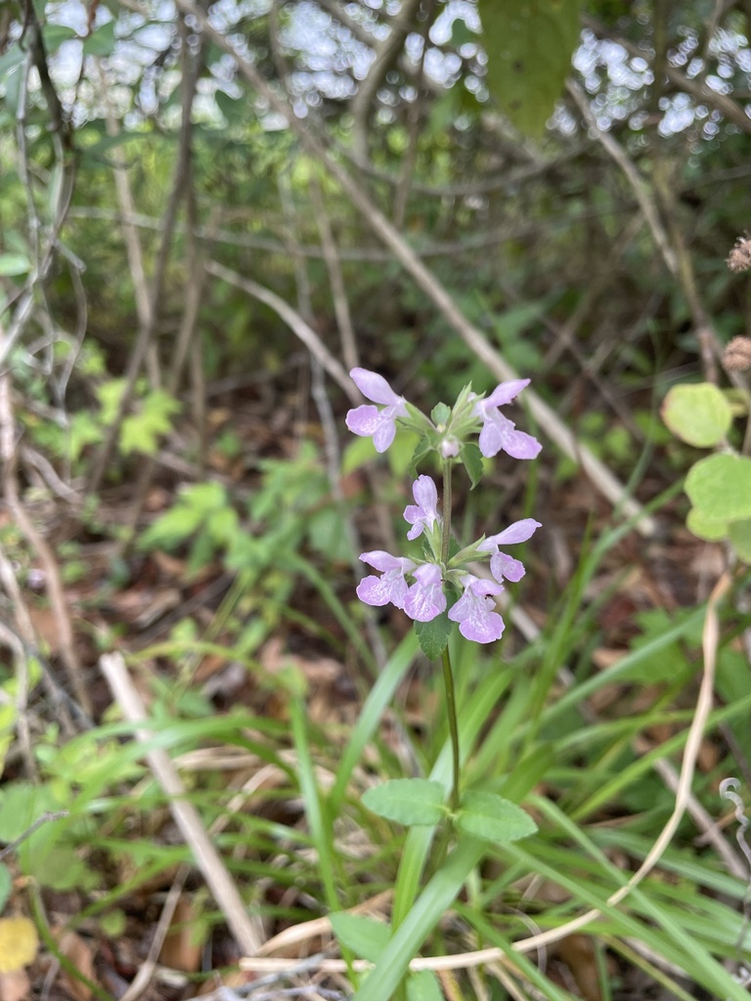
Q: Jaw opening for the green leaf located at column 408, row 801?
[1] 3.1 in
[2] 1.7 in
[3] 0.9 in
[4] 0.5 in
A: [4]
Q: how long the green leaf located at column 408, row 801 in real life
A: 0.9 in
